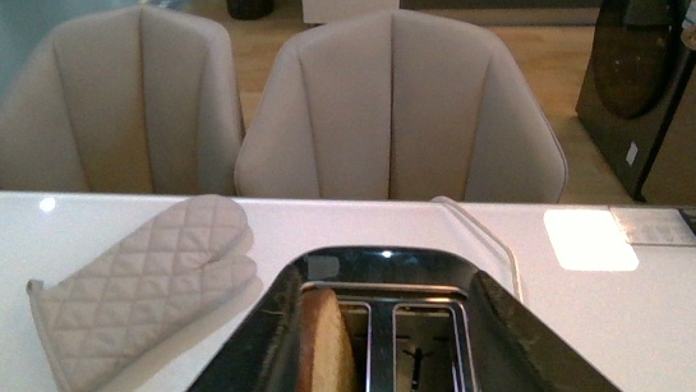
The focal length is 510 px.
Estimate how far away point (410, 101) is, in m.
0.844
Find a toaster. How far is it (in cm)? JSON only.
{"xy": [379, 264], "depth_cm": 35.2}
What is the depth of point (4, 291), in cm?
57.8
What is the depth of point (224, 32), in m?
0.858
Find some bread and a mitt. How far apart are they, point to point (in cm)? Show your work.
Bread: at (321, 382), depth ≈ 25.3 cm
Mitt: at (137, 289), depth ≈ 54.1 cm
Gap across the image ≈ 20.8 cm
Depth gap = 54.1 - 25.3 = 28.8 cm
Straight-line distance = √(gap across the image² + depth gap²) = √(20.8² + 28.8²) = 35.5 cm
